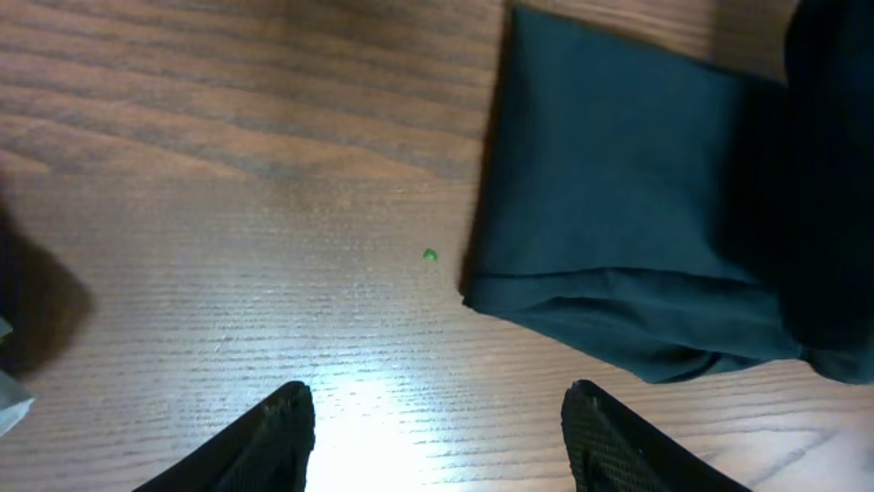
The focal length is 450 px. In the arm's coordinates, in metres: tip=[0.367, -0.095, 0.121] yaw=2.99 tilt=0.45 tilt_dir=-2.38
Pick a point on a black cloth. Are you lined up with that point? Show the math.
Black cloth: at (635, 257)
Where the gripper would land: (362, 287)
Error right in the image ~ 0.156 m
Error up in the image ~ 0.012 m
Image right, in the arm's axes = (cos(yaw), sin(yaw)) = (cos(2.99), sin(2.99)) = (-0.989, 0.151)
Image up, in the arm's axes = (-sin(yaw), cos(yaw)) = (-0.151, -0.989)
Move = error right * image right + error up * image up = 0.156 * (-0.989, 0.151) + 0.012 * (-0.151, -0.989) = (-0.156, 0.012) m
Target = tip + move = (0.367, -0.095) + (-0.156, 0.012) = (0.211, -0.083) m
Distance to move = sqrt((-0.156)**2 + 0.012**2) = 0.156 m
Lined up (within 0.02 m)? 0.156 >= 0.02, so no
